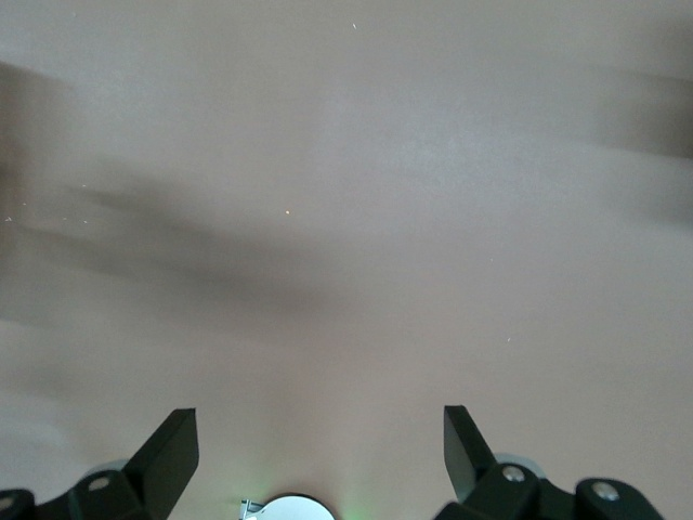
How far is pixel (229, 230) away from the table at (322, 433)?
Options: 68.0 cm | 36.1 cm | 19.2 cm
36.1 cm
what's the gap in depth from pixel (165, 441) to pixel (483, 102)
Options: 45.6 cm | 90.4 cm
45.6 cm
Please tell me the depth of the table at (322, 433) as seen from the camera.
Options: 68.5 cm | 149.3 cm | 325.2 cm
68.5 cm
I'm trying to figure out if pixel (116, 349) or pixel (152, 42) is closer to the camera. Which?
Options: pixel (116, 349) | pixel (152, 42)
pixel (152, 42)
